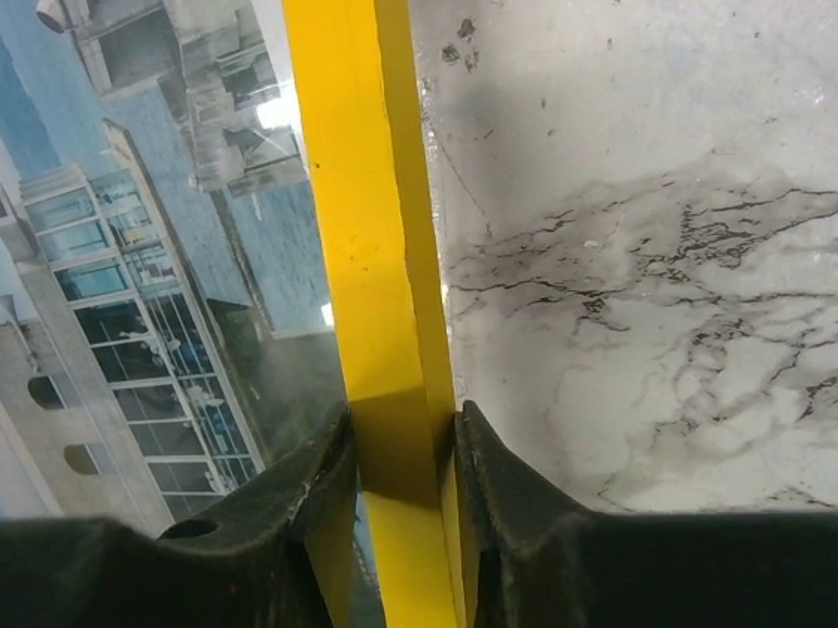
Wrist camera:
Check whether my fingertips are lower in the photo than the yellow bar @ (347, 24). Yep.
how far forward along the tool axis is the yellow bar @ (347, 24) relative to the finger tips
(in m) About 0.033 metres, forward only.
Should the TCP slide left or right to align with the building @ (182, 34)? Going by the photo, left.
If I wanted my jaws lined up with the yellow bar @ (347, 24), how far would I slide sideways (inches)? Approximately 0.4 inches to the left.
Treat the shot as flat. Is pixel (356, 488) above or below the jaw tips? In the shot, pixel (356, 488) is below the jaw tips.
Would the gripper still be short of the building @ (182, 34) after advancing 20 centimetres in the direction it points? nope
